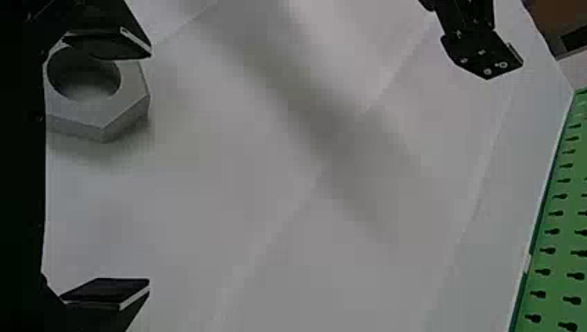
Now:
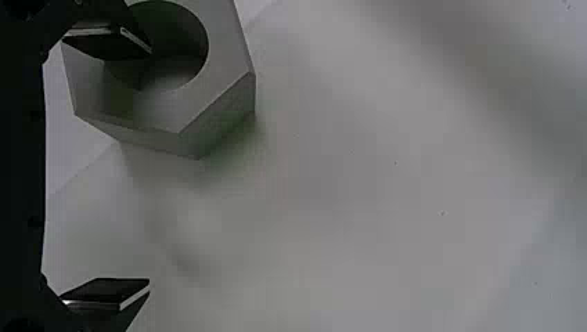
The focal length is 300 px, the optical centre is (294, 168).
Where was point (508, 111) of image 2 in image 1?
[303, 123]
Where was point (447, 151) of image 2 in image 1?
[267, 144]
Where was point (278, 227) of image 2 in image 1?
[162, 187]
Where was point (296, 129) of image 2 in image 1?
[175, 127]
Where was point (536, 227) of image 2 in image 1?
[312, 187]
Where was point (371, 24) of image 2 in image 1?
[226, 63]
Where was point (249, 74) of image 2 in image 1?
[147, 96]
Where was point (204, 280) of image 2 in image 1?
[111, 220]
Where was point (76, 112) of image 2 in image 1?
hidden
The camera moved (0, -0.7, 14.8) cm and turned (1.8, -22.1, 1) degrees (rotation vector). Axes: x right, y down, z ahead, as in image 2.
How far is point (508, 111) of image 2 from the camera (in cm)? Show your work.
Same point in image 1: (303, 123)
Lens distortion: small
Without the rotation = (303, 123) rotated by (-1.8, 22.1, -1) degrees = (425, 128)
Disparity in x = 425 - 508 = -83 px
Pixels from centre = 425 - 294 = 131 px
Depth = (focal length * move right - pixels from centre * move ahead) / disparity = (300 * 0 - 131 * 14.8) / (-83) = (0 - 1938.8) / (-83) = -1938.8 / (-83) = 23.4 cm
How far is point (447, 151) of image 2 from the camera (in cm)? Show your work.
Same point in image 1: (267, 144)
Lens distortion: small
Without the rotation = (267, 144) rotated by (-1.8, 22.1, -1) degrees = (385, 152)
Disparity in x = 385 - 447 = -62 px
Pixels from centre = 385 - 294 = 91 px
Depth = (focal length * move right - pixels from centre * move ahead) / disparity = (300 * 0 - 91 * 14.8) / (-62) = (0 - 1346.8) / (-62) = -1346.8 / (-62) = 21.7 cm
